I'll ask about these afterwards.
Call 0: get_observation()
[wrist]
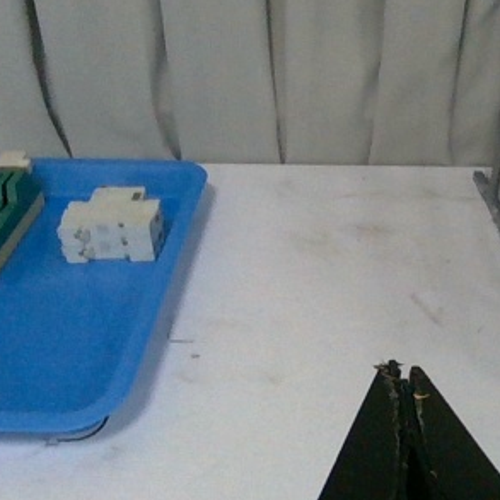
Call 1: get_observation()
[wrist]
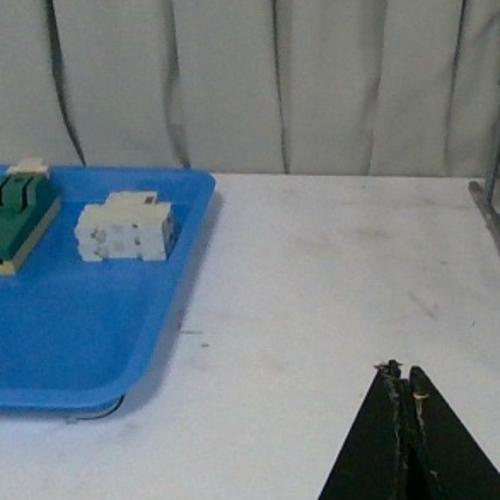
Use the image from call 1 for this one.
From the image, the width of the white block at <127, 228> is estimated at 8.3 cm.
